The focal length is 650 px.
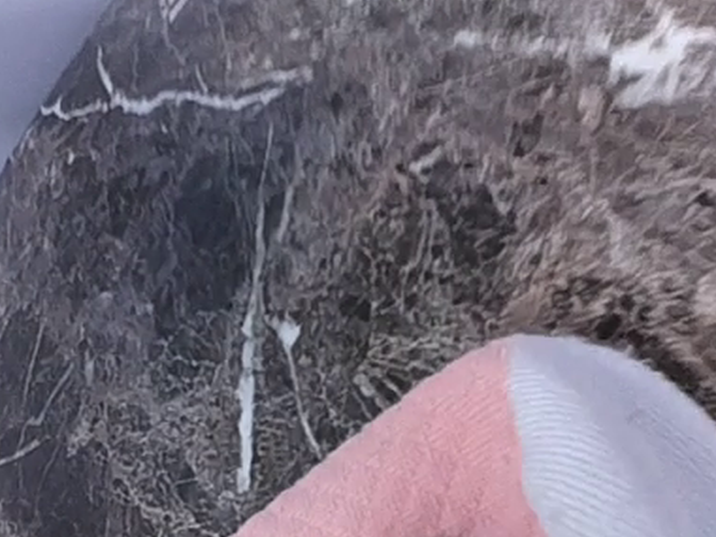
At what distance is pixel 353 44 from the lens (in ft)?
0.660

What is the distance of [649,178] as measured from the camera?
0.120 metres

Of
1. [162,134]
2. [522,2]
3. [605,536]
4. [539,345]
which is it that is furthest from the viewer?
[162,134]

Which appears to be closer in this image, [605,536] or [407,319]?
[605,536]

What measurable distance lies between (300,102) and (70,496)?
0.153 meters

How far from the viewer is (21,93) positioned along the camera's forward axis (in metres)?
0.428

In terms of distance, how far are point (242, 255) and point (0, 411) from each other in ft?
0.529

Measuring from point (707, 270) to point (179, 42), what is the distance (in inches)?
10.38

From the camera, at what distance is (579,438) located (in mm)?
85

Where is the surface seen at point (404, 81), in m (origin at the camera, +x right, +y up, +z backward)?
(0.013, 0.053, -0.178)

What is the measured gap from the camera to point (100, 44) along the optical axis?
380mm

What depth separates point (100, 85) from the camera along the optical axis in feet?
1.115

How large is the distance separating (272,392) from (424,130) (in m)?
0.077

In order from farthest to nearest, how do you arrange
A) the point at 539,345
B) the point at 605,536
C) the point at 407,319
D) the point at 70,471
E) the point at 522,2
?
1. the point at 70,471
2. the point at 522,2
3. the point at 407,319
4. the point at 539,345
5. the point at 605,536

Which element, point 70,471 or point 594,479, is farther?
point 70,471

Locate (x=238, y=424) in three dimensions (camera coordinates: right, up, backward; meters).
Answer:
(-0.031, -0.040, -0.161)

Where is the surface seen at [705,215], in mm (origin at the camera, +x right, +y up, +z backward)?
(66, 11, -110)

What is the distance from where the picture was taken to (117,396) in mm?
200

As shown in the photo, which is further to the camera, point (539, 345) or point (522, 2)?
point (522, 2)

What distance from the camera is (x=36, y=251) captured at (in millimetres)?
299

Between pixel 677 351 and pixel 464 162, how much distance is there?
69 mm

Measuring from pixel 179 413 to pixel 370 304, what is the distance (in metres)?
0.068

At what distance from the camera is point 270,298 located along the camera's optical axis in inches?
6.82
